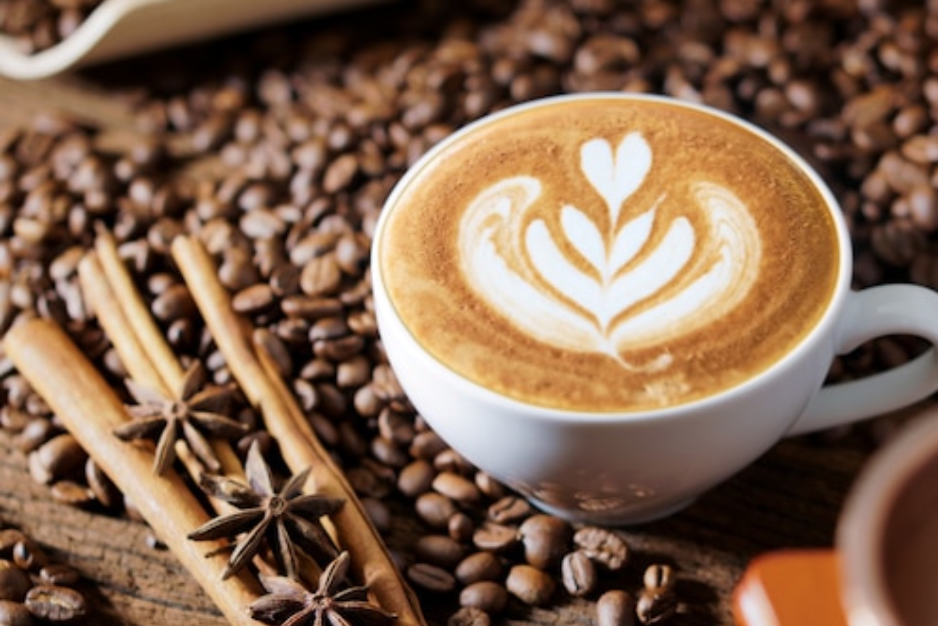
length (the cup rim located at (634, 413)): 9.7 cm
the star anise located at (269, 517)_width: 3.1 cm
longest side of the espresso coffee located at (609, 252): 9.5 cm
the cup rim located at (634, 413) depth: 41.9 cm
